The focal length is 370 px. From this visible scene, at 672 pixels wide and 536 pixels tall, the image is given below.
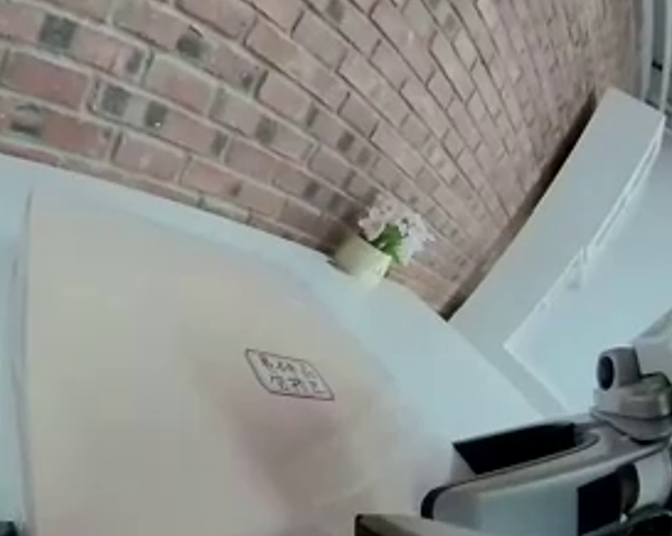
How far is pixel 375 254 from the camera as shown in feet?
2.80

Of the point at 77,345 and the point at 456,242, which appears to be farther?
the point at 456,242

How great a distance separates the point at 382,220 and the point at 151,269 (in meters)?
0.71

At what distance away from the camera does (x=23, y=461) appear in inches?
2.16

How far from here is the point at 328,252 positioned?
947mm

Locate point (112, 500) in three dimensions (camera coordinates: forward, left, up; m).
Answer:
(0.063, 0.048, -0.054)

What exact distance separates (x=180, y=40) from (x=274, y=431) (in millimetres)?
532

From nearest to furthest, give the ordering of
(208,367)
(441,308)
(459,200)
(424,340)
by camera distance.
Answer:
(208,367) < (424,340) < (459,200) < (441,308)

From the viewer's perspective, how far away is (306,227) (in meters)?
0.84

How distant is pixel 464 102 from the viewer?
984 millimetres

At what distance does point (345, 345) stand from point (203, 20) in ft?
1.61

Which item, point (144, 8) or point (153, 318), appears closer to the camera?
point (153, 318)

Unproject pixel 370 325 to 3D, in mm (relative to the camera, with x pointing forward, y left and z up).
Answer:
(614, -56, -90)

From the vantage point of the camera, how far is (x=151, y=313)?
0.394ft

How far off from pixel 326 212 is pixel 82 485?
817 mm

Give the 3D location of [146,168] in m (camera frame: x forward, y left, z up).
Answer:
(0.514, 0.271, 0.163)

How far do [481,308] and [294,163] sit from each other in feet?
4.00

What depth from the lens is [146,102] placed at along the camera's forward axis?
18.27 inches

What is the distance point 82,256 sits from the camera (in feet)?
0.40

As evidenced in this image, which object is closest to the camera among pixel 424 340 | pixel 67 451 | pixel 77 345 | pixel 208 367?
pixel 67 451

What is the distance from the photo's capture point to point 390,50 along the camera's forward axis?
72.8 cm

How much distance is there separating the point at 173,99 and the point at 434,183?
777 mm

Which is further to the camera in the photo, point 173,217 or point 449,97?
point 449,97
